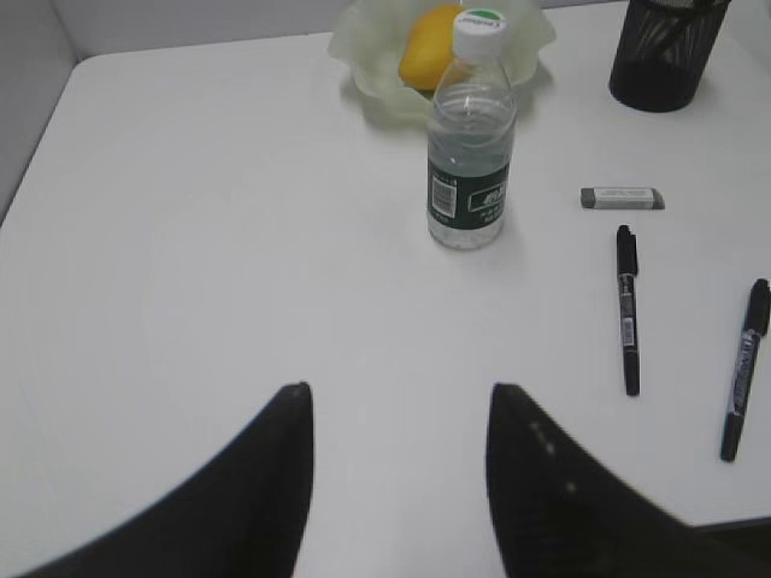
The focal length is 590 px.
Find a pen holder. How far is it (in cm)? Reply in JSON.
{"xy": [667, 35], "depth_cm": 49.4}
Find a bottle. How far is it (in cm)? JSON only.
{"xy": [475, 107], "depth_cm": 36.3}
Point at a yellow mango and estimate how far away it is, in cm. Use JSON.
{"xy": [427, 57], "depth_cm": 54.9}
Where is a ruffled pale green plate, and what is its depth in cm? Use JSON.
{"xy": [374, 29], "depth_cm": 61.1}
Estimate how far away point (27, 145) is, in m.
0.55
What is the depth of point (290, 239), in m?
0.47
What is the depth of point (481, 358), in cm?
39.2
